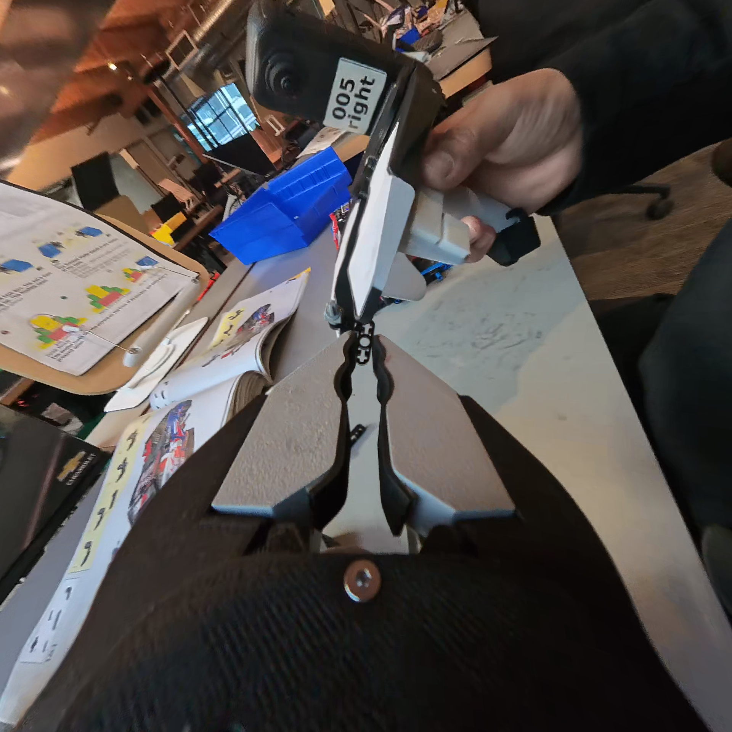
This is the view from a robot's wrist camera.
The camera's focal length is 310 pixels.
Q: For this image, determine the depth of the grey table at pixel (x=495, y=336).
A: 22.9 centimetres, roughly.
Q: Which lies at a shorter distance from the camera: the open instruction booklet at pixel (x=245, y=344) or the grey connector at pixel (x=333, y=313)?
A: The grey connector.
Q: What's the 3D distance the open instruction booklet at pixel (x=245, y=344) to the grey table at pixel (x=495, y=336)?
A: Just about 28.1 centimetres.
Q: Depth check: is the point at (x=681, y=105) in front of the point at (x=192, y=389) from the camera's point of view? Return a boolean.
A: True
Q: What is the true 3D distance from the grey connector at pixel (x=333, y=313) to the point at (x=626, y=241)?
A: Roughly 138.5 centimetres in a straight line.
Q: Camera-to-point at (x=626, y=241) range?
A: Its depth is about 108.6 centimetres.
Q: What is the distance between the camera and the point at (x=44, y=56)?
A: I'd estimate 357.8 centimetres.
